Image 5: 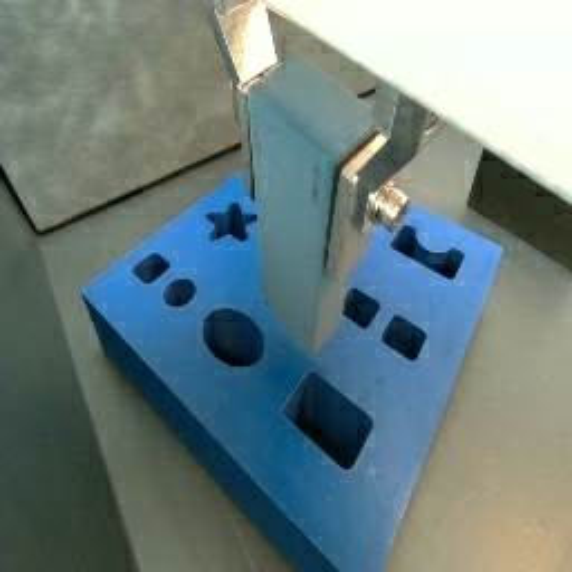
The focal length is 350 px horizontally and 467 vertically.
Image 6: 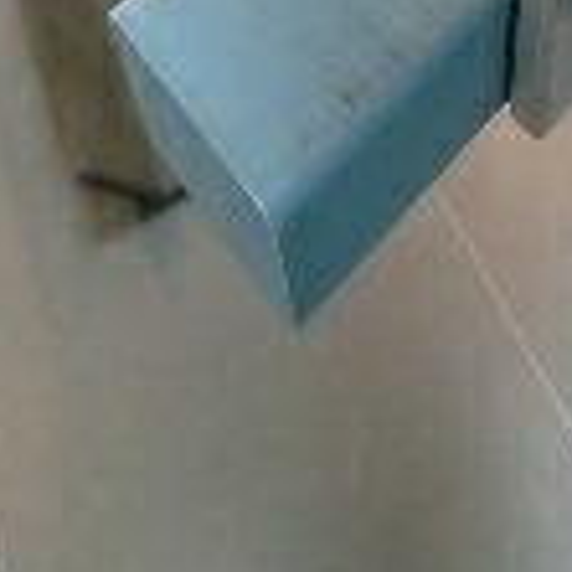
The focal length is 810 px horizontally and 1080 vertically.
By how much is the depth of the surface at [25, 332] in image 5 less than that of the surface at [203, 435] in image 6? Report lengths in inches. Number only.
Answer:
3.0
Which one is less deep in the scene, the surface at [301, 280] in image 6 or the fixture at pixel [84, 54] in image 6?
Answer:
surface at [301, 280] in image 6
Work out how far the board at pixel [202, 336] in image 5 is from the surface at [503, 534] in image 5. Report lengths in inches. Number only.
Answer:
7.9
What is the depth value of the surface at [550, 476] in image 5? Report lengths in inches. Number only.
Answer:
8.8
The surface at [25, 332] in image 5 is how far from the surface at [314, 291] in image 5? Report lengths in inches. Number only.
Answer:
7.9
